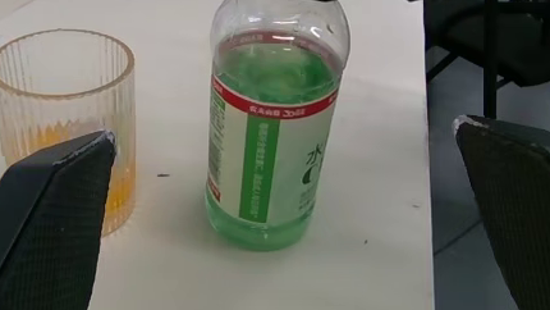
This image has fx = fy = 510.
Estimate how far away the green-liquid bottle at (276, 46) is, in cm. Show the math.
Physical size ≈ 5.8 cm
Endpoints: (212, 44), (348, 49)
Apparent size = √((348 − 212)² + (49 − 44)²) = 136 px
Depth = focal length × physical size ÷ apparent size = 510 × 5.8 ÷ 136 = 21.8 cm
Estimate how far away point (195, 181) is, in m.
0.311
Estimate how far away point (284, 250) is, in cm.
27.0
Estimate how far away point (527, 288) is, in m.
0.078
